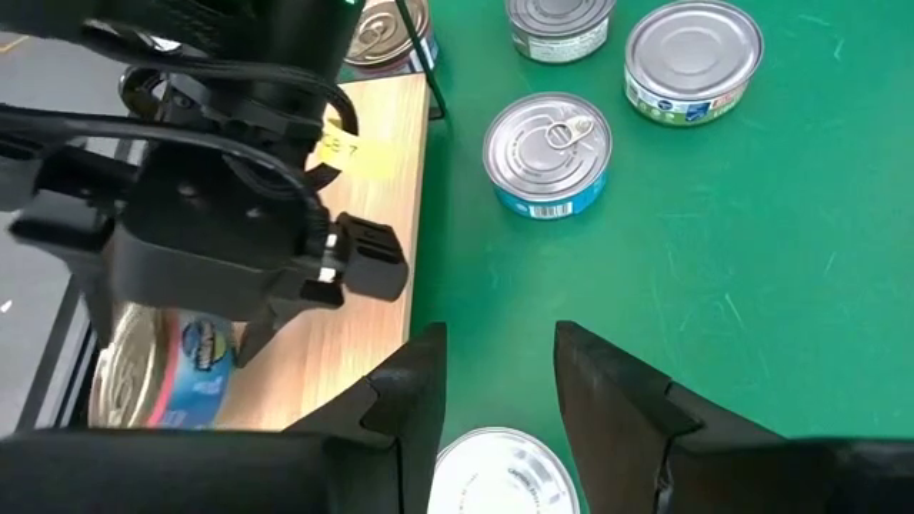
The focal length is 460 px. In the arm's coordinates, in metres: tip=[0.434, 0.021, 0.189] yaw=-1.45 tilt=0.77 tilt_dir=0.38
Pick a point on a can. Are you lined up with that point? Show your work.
Can: pixel (500, 471)
Going straight down, the gripper lands at: (556, 409)
Gap right in the image ≈ -0.031 m
Gap up in the image ≈ -0.034 m
Image right, in the arm's axes = (cos(yaw), sin(yaw)) = (cos(-1.45), sin(-1.45)) = (0.121, -0.993)
Image up, in the arm's axes = (-sin(yaw), cos(yaw)) = (0.993, 0.121)
Move = gap right * image right + gap up * image up = -0.031 * (0.121, -0.993) + (-0.034) * (0.993, 0.121) = (-0.038, 0.027) m
Goal = tip + move = (0.434, 0.021) + (-0.038, 0.027) = (0.396, 0.048) m
Distance to move = sqrt((-0.038)^2 + 0.027^2) = 0.047 m
Lined up (within 0.02 m)? 0.047 >= 0.02, so no
